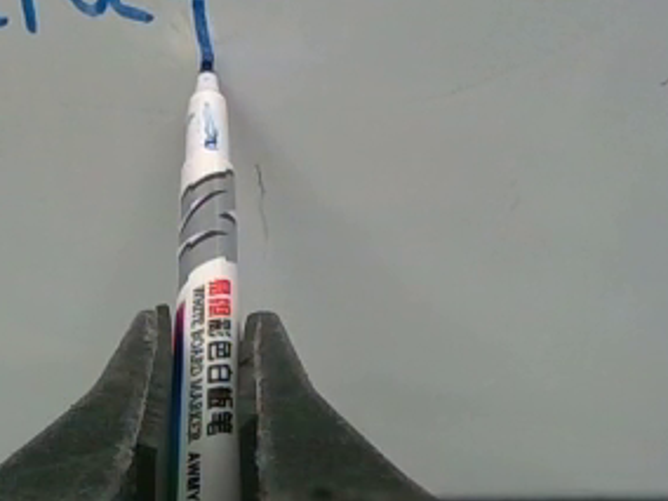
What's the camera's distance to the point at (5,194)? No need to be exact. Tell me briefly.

Looks like 22 cm.

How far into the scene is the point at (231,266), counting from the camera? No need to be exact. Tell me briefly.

15 cm from the camera.

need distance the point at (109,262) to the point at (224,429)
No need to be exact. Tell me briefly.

It comes to 12 cm.

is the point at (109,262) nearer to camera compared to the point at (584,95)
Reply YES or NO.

NO

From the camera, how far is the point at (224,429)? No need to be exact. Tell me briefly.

It's about 12 cm away.

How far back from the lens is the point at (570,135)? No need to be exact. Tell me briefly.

The point at (570,135) sits about 18 cm away.

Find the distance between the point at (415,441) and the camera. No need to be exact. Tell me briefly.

Estimated at 24 cm.

